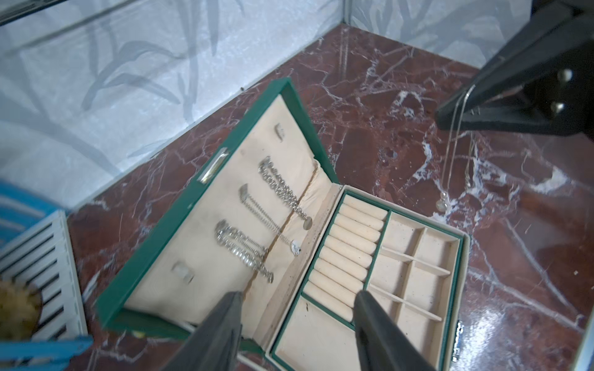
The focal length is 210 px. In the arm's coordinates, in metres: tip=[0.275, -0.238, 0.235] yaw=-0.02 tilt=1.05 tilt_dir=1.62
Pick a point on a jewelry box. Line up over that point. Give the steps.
Jewelry box: pixel (234, 226)
Spot straight below the gripper: (316, 319)
Offset right in the picture ≈ -0.072 m
Offset up in the picture ≈ 0.072 m
Picture right, in the arm's axes = (cos(yaw), sin(yaw)) = (cos(-0.02), sin(-0.02)) = (1.000, -0.020)
Picture up, in the arm's axes = (-sin(yaw), cos(yaw)) = (0.020, 1.000)
Move = offset right × picture right + offset up × picture up = -0.072 × (1.000, -0.020) + 0.072 × (0.020, 1.000) = (-0.071, 0.073) m
New position = tip + move = (0.275, -0.238) + (-0.071, 0.073) = (0.204, -0.165) m
Length of the move = √((-0.071)² + 0.073²) = 0.102 m
Lined up before the move (within 0.02 m)? 0.102 ≥ 0.02, so no
